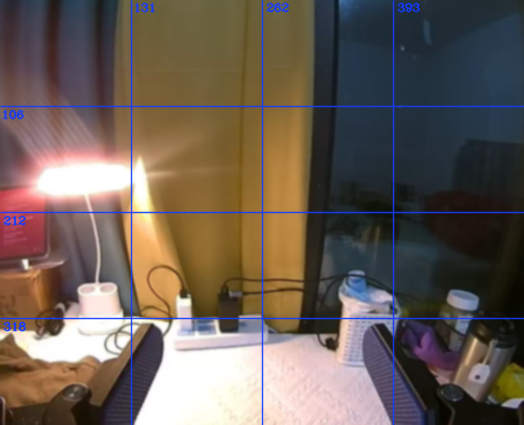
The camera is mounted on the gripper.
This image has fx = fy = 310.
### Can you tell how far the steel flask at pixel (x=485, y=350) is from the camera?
Depth: 309 millimetres.

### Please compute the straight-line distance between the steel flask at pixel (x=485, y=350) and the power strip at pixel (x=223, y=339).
They're about 446 millimetres apart.

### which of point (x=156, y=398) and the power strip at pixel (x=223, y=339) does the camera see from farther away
the power strip at pixel (x=223, y=339)

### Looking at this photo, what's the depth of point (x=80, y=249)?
The camera is 584 millimetres from point (x=80, y=249).

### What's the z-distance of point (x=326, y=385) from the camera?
Roughly 453 millimetres from the viewpoint.

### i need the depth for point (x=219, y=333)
That's 553 millimetres.

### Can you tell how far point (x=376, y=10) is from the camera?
540 millimetres from the camera.

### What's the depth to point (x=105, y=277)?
Roughly 599 millimetres from the viewpoint.

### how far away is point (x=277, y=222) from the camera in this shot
Looks like 523 millimetres.

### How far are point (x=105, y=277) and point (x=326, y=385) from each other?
It's about 489 millimetres.

